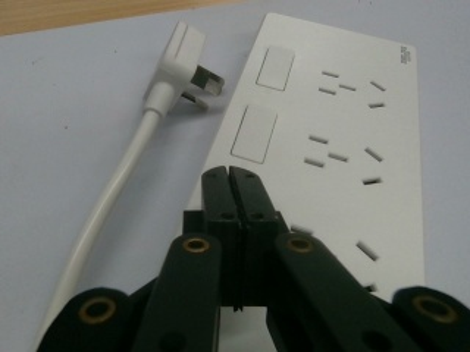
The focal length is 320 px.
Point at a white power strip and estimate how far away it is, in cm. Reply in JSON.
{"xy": [320, 126], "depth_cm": 14.0}
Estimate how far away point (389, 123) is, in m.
0.14
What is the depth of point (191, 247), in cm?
7.1
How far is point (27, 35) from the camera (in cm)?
20.5
